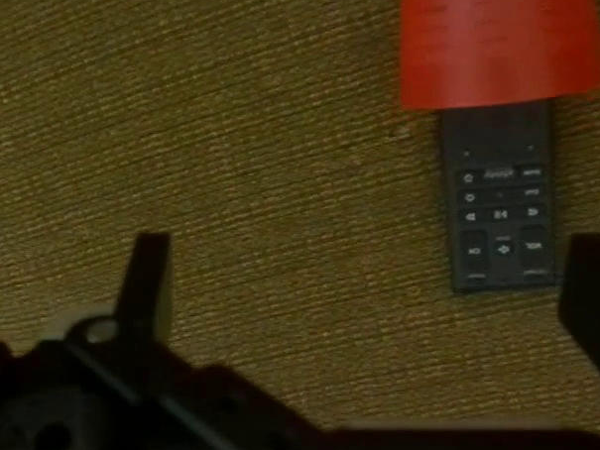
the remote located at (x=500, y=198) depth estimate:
32.1 centimeters
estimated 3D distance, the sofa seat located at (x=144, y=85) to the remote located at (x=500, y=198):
17.0 centimeters
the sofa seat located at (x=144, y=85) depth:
34.1 centimeters
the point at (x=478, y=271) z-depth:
33.5 centimeters
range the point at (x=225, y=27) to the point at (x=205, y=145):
5.7 centimeters
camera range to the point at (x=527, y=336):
35.9 centimeters
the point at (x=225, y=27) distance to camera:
32.7 centimeters
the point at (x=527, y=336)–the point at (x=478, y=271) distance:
4.8 centimeters
